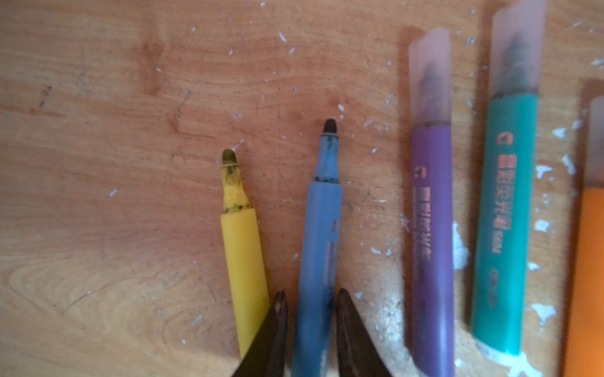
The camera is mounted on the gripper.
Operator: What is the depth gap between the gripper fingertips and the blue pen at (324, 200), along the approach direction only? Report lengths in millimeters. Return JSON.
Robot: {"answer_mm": 12}
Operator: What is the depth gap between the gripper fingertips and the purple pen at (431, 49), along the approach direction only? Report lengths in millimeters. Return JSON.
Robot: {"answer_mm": 39}
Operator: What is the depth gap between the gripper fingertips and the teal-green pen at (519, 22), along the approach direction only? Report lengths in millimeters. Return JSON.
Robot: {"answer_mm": 41}
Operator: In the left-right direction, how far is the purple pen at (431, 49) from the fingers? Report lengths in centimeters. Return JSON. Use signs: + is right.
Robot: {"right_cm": 5.2}
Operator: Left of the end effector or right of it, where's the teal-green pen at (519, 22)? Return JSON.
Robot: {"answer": "right"}
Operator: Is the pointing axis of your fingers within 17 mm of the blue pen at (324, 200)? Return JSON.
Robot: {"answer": false}
